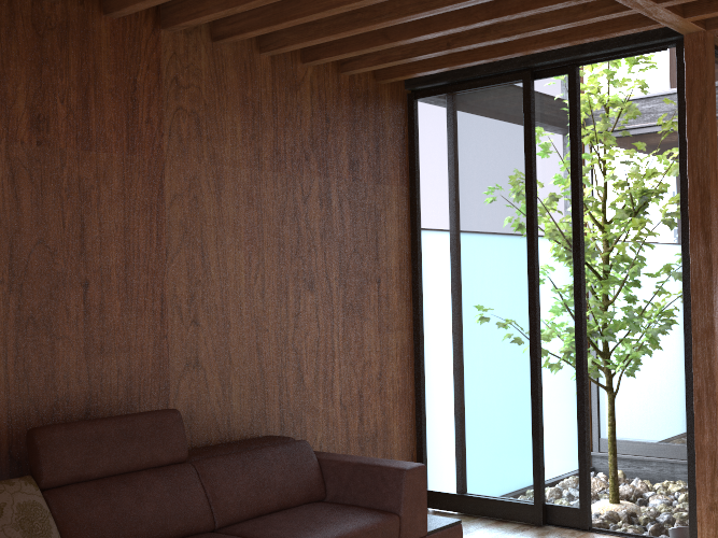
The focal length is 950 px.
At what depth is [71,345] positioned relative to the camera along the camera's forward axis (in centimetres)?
359

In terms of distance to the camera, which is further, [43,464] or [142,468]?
[142,468]

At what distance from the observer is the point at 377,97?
5044 millimetres

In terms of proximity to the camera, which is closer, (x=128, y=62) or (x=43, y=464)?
(x=43, y=464)

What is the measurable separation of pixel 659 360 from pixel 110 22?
4349 mm

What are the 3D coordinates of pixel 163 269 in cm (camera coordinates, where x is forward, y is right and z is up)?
(393, -80, 0)

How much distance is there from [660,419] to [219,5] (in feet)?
14.1

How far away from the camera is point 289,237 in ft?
14.8

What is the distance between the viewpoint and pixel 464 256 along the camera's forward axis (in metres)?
5.02

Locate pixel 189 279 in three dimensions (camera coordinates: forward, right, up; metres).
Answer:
(4.04, -0.71, -0.04)

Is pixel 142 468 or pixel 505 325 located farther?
pixel 505 325

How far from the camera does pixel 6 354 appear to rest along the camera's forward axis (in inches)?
133

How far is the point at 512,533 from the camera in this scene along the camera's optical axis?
4598mm

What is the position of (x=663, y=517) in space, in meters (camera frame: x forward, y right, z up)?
(5.22, 1.69, -1.37)

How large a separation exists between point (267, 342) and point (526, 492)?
1.54m

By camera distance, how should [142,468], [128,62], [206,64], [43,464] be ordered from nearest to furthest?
[43,464] < [142,468] < [128,62] < [206,64]

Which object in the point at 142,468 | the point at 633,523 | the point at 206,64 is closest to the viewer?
the point at 142,468

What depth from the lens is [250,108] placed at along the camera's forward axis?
4.34 metres

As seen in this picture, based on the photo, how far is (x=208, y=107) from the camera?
4146 millimetres

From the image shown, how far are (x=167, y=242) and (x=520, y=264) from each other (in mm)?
1814

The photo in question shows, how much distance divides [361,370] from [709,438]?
1.70m

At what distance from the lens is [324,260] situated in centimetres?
468

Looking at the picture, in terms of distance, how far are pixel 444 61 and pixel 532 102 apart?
0.48 metres
